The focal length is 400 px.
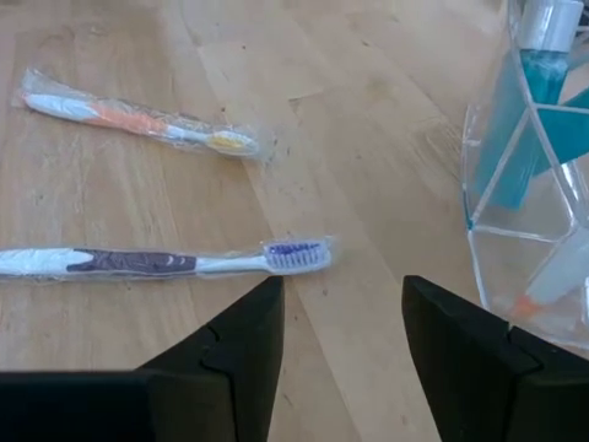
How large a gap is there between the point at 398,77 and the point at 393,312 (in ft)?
0.631

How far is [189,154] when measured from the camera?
248mm

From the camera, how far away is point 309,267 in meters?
0.183

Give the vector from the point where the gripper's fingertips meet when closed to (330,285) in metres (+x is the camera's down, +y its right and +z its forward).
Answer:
(0.012, 0.004, 0.080)

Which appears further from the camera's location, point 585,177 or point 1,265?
point 585,177

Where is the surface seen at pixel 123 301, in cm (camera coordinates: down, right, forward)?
(3.7, -7.9, 18.5)

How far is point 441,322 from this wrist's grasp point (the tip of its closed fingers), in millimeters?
33

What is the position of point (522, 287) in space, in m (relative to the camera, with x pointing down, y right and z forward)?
(0.032, 0.109, 0.185)

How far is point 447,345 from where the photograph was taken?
7.8 centimetres

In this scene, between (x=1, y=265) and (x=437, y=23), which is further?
(x=437, y=23)

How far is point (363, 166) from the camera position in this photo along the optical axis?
0.781ft

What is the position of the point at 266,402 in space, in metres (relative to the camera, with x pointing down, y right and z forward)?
(0.037, -0.006, 0.082)

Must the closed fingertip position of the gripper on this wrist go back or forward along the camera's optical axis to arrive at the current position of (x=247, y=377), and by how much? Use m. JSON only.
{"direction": "back", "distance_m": 0.042}

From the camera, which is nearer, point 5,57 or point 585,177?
point 585,177

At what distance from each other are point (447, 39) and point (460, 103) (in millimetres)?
90

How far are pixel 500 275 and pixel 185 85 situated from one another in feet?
0.801

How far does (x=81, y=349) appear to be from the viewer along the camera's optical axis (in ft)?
0.563

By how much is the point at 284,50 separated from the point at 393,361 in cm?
25.7

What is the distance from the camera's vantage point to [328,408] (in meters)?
0.154

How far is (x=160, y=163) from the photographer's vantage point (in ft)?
0.796

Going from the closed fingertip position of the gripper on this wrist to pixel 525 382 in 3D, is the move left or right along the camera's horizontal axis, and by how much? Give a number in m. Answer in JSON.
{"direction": "right", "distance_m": 0.019}

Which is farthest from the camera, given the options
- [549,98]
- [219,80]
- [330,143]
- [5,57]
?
[5,57]

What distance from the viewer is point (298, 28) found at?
0.345 meters

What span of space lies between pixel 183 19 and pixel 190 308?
290 millimetres

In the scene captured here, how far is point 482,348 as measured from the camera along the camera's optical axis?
6.6cm

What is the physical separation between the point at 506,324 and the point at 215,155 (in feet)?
0.668

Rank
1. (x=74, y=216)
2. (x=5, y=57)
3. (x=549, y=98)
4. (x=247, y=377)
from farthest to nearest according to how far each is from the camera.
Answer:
(x=5, y=57), (x=74, y=216), (x=549, y=98), (x=247, y=377)
